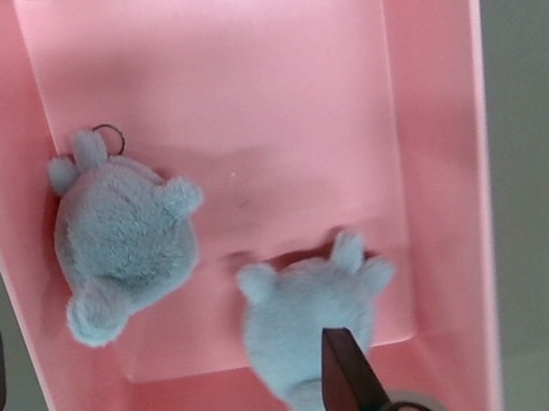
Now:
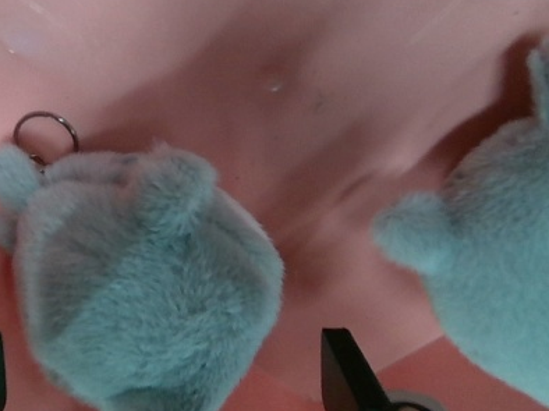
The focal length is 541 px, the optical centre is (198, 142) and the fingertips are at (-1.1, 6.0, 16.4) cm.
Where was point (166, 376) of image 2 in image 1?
[130, 277]
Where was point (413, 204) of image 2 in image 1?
[264, 268]
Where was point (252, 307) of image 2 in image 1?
[181, 268]
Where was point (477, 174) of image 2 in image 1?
[295, 269]
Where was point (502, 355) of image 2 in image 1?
[267, 351]
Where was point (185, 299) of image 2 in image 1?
[160, 246]
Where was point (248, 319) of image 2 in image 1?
[177, 273]
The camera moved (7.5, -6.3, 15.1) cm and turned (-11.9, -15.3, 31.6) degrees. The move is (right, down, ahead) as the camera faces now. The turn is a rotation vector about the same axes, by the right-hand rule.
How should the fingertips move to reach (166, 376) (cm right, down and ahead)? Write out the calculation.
Same point in image 1: (130, 277)
Lens distortion: small
With the camera's turn undone = (130, 277) rotated by (11.9, 15.3, -31.6) degrees = (318, 144)
Shift in y = 144 - 376 = -232 px
Pixels from centre = 144 - 142 = 2 px
Depth = (focal length * move down - pixels from centre * move ahead) / shift = (541 * (-6.3) - 2 * 15.1) / (-232) = (-3408.3 - 30.2) / (-232) = -3438.5 / (-232) = 14.8 cm
Right of the camera = (x - centre x) * depth / focal length = (166 - 198) * 14.8 / 541 = -0.9 cm
Down from the camera = (y - centre y) * depth / focal length = (376 - 142) * 14.8 / 541 = 6.4 cm
From the fingertips = (right, down, depth) - fingertips = (-0.9, 6.4, 14.8) - (-1.1, 6.0, 16.4) = (0.2, 0.4, -1.6) cm
Between the fingers? yes
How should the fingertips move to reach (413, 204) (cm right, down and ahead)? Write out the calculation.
Same point in image 1: (264, 268)
Lens distortion: small
With the camera's turn undone = (264, 268) rotated by (11.9, 15.3, -31.6) degrees = (440, 67)
Shift in y = 67 - 204 = -137 px
Pixels from centre = 67 - 142 = -75 px
Depth = (focal length * move down - pixels from centre * move ahead) / shift = (541 * (-6.3) - (-75) * 15.1) / (-137) = (-3408.3 - (-1132.5)) / (-137) = -2275.8 / (-137) = 16.6 cm
Right of the camera = (x - centre x) * depth / focal length = (413 - 198) * 16.6 / 541 = 6.6 cm
Down from the camera = (y - centre y) * depth / focal length = (204 - 142) * 16.6 / 541 = 1.9 cm
From the fingertips = (right, down, depth) - fingertips = (6.6, 1.9, 16.6) - (-1.1, 6.0, 16.4) = (7.7, -4.1, 0.2) cm
Between the fingers? no
